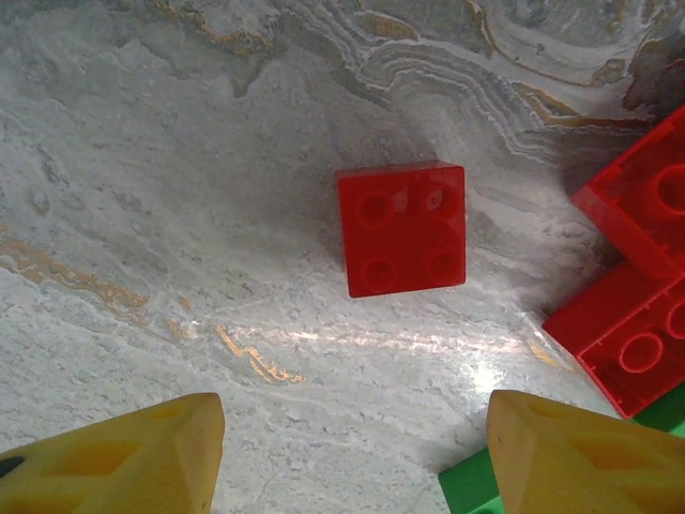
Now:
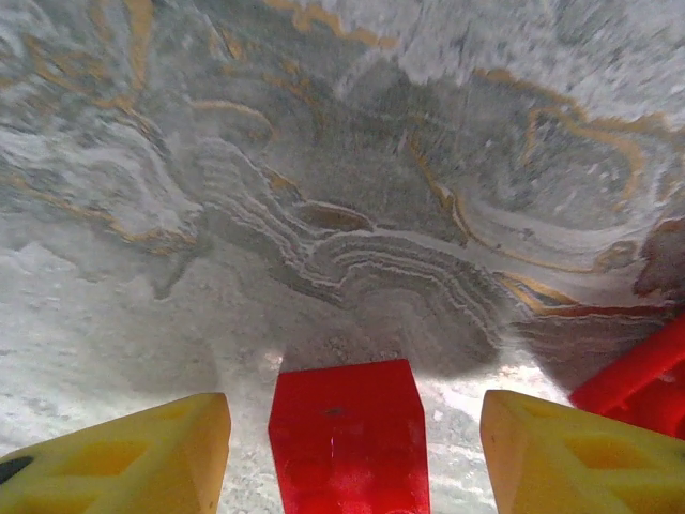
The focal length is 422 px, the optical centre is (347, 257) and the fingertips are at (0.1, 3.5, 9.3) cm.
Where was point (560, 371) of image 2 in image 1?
[563, 177]
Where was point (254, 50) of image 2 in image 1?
out of view
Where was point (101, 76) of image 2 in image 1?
out of view
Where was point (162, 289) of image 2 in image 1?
[240, 88]
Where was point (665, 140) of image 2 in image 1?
out of view
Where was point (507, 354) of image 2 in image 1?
[522, 160]
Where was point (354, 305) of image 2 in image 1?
[400, 108]
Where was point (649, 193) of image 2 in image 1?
[636, 15]
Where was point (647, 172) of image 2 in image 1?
out of view
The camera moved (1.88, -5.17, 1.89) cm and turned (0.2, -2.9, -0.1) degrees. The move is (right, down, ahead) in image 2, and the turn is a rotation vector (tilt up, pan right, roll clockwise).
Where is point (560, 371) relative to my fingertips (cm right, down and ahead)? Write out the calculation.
Same point in image 1: (563, 177)
Lens distortion: small
Without the rotation = (563, 177) rotated by (-0.2, 2.9, 0.1) degrees = (591, 177)
Disparity in y = 177 − 371 = -194 px
Pixels from centre = 177 − 257 = -80 px
Depth = (focal length × move down − pixels from centre × move ahead) ÷ disparity = (422 × (-5.17) − (-80) × 1.89) ÷ (-194) = (-2181.74 − (-151.2)) ÷ (-194) = -2030.54 ÷ (-194) = 10.5 cm
Right of the camera = (x − centre x) × depth ÷ focal length = (560 − 347) × 10.5 ÷ 422 = 5.3 cm
Down from the camera = (y − centre y) × depth ÷ focal length = (371 − 257) × 10.5 ÷ 422 = 2.8 cm
From the fingertips = (right, down, depth) − fingertips = (5.3, 2.8, 10.5) − (0.1, 3.5, 9.3) = (5.2, -0.7, 1.2) cm
Is that point where the fingertips would close? no
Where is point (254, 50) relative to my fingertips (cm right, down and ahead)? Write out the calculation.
Same point in image 1: out of view, so can't triangulate
Depth ≈ 8.0 cm
Right of the camera = (x − centre x) × depth ÷ focal length = (254 − 347) × 8.0 ÷ 422 = -1.8 cm
Down from the camera = (y − centre y) × depth ÷ focal length = (50 − 257) × 8.0 ÷ 422 = -3.9 cm
From the fingertips = (right, down, depth) − fingertips = (-1.8, -3.9, 8.0) − (0.1, 3.5, 9.3) = (-1.9, -7.4, -1.3) cm
Is that point where the fingertips would close? no
